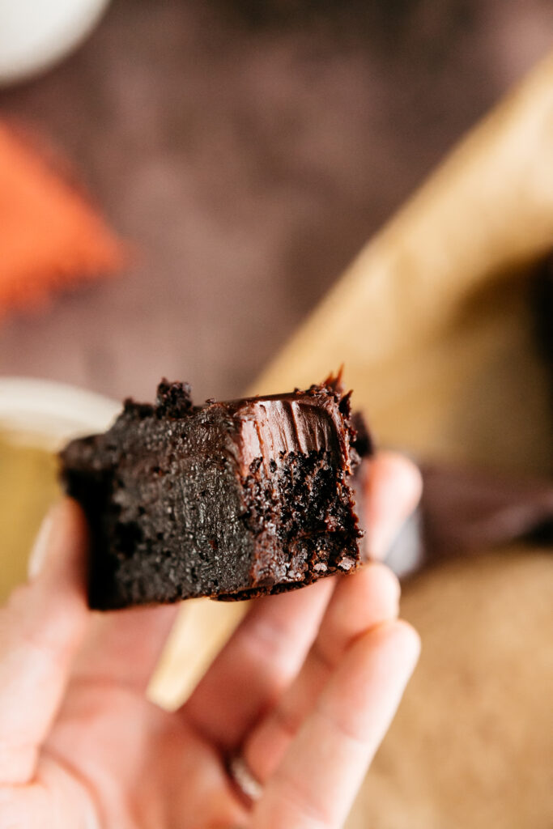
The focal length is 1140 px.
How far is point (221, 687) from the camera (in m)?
0.274
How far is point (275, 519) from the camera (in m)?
0.218
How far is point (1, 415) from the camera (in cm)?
32.4
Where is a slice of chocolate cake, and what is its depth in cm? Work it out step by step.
Pixel: (218, 496)
Edge pixels: (89, 521), (370, 449)
Span in the image = sqrt((370 - 89)**2 + (521 - 449)**2) = 290 px
True span ~ 5.6 cm
Depth = focal length * true span / span in the image = 1140 * 5.6 / 290 = 22.0 cm
